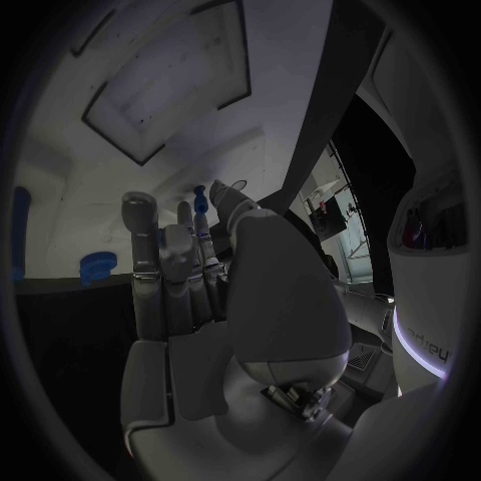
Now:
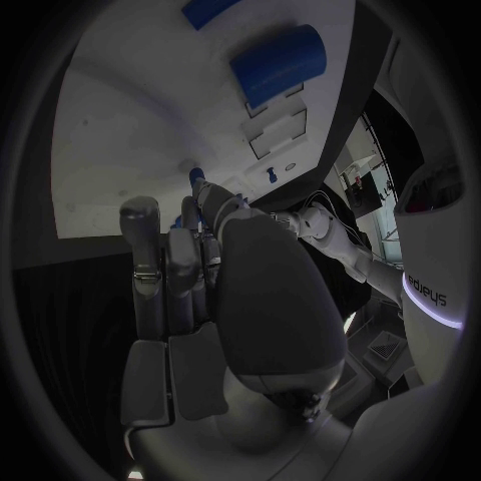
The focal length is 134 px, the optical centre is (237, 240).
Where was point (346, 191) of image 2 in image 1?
[310, 216]
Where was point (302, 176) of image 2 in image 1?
[261, 202]
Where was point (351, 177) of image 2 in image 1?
[315, 202]
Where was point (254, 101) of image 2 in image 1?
moved
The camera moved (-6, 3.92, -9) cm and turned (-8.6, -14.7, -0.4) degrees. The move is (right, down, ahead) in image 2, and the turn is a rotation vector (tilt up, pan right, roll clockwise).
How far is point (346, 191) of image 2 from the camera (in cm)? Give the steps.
Same point in image 1: (310, 216)
Lens distortion: too large to triangulate
Estimated depth ≈ 125.2 cm
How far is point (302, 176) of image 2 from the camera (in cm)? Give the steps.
Same point in image 1: (261, 202)
Lens distortion: too large to triangulate
Estimated depth ≈ 33.3 cm
